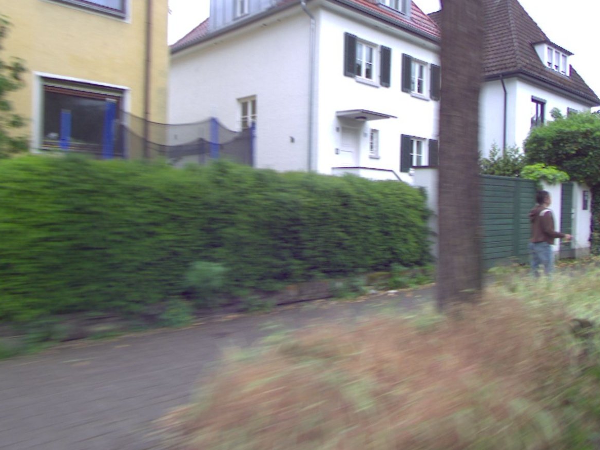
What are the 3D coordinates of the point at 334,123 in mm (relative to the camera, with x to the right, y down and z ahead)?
(1053, -3030, 15789)

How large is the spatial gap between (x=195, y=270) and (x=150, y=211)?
0.76 meters

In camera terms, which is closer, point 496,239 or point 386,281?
point 386,281

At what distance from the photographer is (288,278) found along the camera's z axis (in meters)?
6.83

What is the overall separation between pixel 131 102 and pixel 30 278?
788cm

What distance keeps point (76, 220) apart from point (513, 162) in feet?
64.3

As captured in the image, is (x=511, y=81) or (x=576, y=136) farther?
(x=511, y=81)

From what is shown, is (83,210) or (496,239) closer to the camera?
(83,210)

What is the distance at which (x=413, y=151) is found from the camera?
19103 millimetres

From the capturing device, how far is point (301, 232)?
6687 mm

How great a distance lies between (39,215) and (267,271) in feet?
9.18

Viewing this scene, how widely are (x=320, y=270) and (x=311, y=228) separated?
0.85 m

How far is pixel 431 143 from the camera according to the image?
19715 mm

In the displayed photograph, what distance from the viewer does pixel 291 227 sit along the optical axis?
654 centimetres

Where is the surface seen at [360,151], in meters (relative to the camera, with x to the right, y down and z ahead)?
(1.96, -2.35, 16.81)

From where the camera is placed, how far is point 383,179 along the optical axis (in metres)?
8.53

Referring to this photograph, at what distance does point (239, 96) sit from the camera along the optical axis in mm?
18205

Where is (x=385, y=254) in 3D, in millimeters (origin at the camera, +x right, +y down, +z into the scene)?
(1337, 448, 8137)

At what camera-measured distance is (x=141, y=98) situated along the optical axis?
1172 cm

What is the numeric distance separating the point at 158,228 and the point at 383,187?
13.1 feet

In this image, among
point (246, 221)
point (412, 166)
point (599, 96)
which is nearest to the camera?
point (246, 221)

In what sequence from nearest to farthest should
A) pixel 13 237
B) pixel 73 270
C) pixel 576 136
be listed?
pixel 13 237
pixel 73 270
pixel 576 136

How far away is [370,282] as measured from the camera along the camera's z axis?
25.3ft
